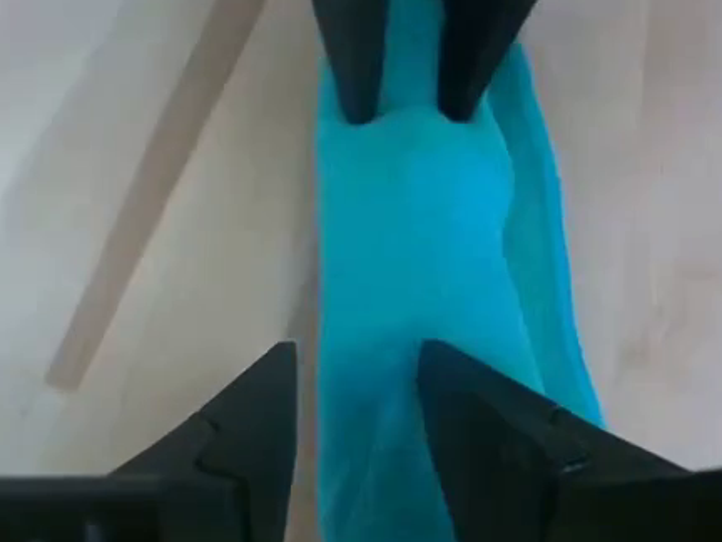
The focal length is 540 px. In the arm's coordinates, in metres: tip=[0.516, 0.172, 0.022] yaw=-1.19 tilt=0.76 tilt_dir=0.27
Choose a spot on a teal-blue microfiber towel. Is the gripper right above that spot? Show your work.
Teal-blue microfiber towel: pixel (443, 258)
Where the gripper would land: (344, 373)
Error right in the image ~ 0.024 m
Error up in the image ~ 0.028 m
Image right, in the arm's axes = (cos(yaw), sin(yaw)) = (cos(-1.19), sin(-1.19)) = (0.372, -0.928)
Image up, in the arm's axes = (-sin(yaw), cos(yaw)) = (0.928, 0.372)
Move = error right * image right + error up * image up = 0.024 * (0.372, -0.928) + 0.028 * (0.928, 0.372) = (0.035, -0.012) m
Goal = tip + move = (0.516, 0.172) + (0.035, -0.012) = (0.551, 0.160) m
Distance to move = sqrt(0.035**2 + (-0.012)**2) = 0.037 m
Lined up (within 0.02 m)? 0.037 >= 0.02, so no
